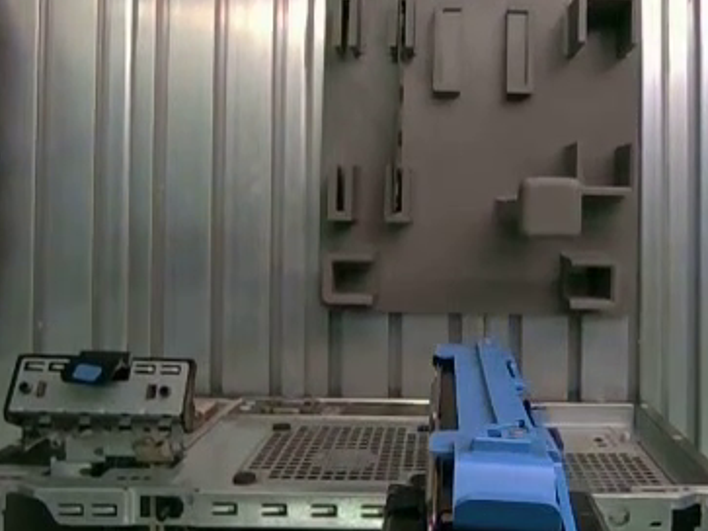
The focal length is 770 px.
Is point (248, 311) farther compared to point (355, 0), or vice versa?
point (248, 311)

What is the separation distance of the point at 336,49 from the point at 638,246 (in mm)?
236

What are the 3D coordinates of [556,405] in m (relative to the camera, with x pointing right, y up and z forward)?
(0.132, -0.090, 0.498)

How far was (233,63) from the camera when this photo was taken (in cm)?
51.7

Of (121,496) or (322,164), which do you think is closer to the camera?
(121,496)

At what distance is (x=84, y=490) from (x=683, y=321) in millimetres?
367

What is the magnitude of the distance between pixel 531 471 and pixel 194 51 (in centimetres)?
45.3

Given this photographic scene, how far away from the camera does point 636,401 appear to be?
50.4 cm

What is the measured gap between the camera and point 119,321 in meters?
0.537

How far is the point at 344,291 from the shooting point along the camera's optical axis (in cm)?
48.8

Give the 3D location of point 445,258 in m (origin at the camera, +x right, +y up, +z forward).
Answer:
(0.060, 0.005, 0.503)

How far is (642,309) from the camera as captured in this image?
1.636 ft

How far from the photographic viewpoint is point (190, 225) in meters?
0.527

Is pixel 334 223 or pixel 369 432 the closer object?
pixel 369 432

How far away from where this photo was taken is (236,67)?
0.517 metres

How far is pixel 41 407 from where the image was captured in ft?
1.323

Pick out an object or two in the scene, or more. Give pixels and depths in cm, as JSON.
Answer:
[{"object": "disk", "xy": [494, 483], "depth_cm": 12.2}]

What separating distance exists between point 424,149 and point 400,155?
0.019 m
